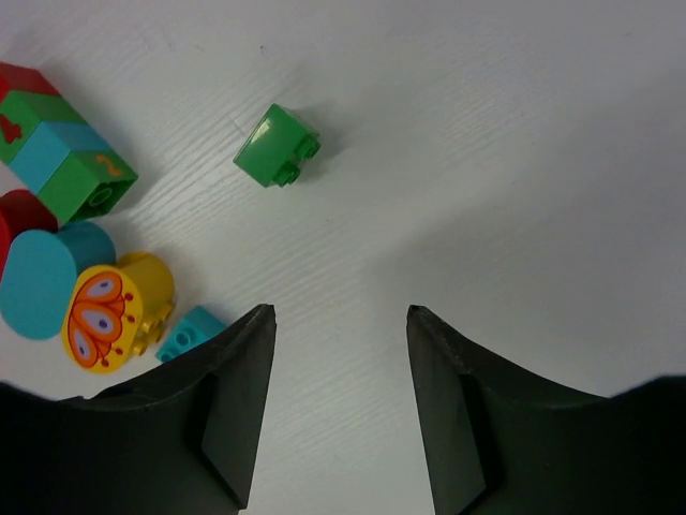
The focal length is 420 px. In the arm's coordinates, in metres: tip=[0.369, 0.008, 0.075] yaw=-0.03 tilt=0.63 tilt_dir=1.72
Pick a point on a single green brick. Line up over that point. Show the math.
Single green brick: at (277, 145)
Going straight down, the gripper lands at: (360, 262)
Error right in the picture ≈ -0.034 m
Error up in the picture ≈ 0.059 m
Picture right, in the arm's axes = (cos(yaw), sin(yaw)) = (cos(-0.03), sin(-0.03)) = (1.000, -0.030)
Picture up, in the arm's axes = (-sin(yaw), cos(yaw)) = (0.030, 1.000)
Move = error right · picture right + error up · picture up = -0.034 · (1.000, -0.030) + 0.059 · (0.030, 1.000) = (-0.032, 0.060) m
New position = tip + move = (0.369, 0.008) + (-0.032, 0.060) = (0.337, 0.068) m
Length of the move = √((-0.032)² + 0.060²) = 0.068 m
Lined up already (within 0.02 m)? 0.068 ≥ 0.02, so no
